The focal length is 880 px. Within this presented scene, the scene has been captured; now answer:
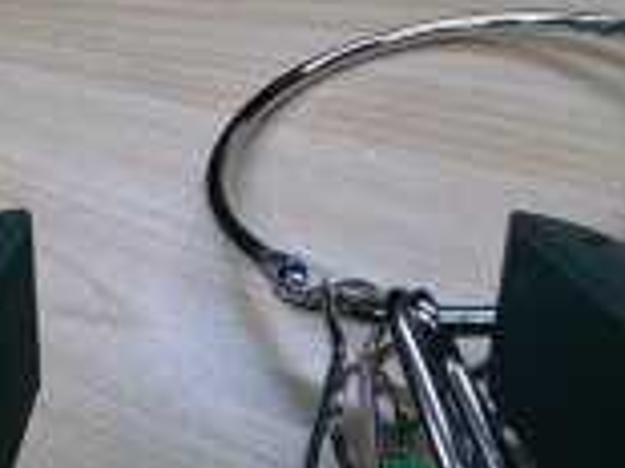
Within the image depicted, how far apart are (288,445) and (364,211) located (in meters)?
0.045

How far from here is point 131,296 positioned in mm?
148

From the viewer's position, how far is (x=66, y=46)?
0.191 meters

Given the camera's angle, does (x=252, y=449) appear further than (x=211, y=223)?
No

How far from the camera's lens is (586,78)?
172mm

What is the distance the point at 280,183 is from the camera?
0.162 metres

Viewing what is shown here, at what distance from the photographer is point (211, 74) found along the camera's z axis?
0.595 feet

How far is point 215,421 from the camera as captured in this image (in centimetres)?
13.3

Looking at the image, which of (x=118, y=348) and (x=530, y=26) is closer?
(x=118, y=348)

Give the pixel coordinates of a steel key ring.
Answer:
(518, 90)

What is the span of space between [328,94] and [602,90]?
1.98 inches

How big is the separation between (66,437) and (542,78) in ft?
0.358

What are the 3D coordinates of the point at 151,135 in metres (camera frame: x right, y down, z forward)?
(-0.032, -0.020, 0.172)

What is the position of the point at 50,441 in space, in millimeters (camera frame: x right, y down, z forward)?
(-41, 32, 132)

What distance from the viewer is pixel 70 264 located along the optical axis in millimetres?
153

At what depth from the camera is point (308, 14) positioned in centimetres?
19.1

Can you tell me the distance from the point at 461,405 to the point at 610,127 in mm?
84

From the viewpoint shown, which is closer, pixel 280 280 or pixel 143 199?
pixel 280 280
